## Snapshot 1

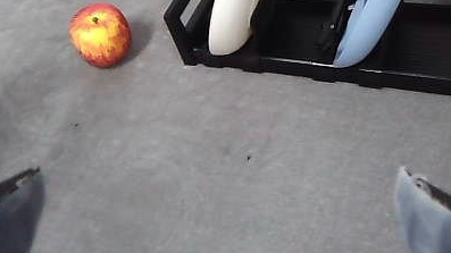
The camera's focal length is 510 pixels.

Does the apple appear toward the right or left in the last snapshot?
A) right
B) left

B

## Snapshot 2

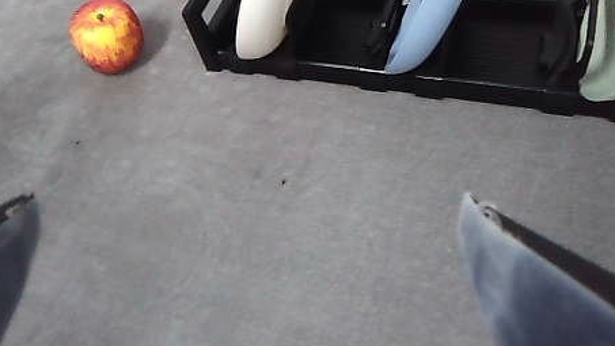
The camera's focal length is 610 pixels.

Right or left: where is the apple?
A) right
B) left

B

